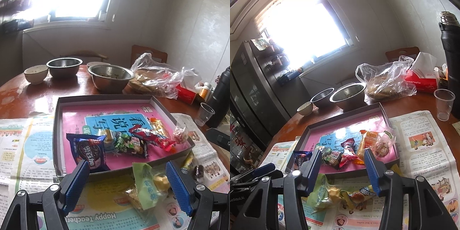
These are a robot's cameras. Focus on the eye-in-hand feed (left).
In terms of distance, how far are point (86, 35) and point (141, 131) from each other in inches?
49.22

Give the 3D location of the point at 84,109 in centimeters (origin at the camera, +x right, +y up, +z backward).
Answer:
(-8.3, 1.7, -34.3)

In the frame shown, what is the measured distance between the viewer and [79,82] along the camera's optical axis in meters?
0.51

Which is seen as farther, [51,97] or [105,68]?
[105,68]

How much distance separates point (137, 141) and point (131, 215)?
147 millimetres

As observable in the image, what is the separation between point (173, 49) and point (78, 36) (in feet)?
3.21

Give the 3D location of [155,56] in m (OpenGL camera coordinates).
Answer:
(0.412, 0.638, -1.210)

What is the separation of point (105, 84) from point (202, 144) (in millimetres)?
373

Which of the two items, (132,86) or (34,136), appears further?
(132,86)

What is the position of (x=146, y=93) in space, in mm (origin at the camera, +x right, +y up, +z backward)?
(127, 89, -505)

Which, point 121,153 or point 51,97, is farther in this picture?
point 51,97

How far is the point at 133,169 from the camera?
183 millimetres

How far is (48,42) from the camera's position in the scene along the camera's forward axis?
1010 mm

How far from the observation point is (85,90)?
45.5 centimetres

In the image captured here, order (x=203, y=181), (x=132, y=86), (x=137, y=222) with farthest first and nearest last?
(x=132, y=86), (x=203, y=181), (x=137, y=222)

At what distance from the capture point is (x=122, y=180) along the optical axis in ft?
0.69

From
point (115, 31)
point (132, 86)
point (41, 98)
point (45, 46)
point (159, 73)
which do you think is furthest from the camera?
point (115, 31)

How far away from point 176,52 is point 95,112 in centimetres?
118.1

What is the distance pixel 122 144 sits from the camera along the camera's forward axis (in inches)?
9.24

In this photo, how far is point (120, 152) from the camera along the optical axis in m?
0.25

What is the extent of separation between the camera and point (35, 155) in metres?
0.21

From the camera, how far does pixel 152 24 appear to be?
45.73 inches

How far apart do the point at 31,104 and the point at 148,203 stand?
16.15 inches
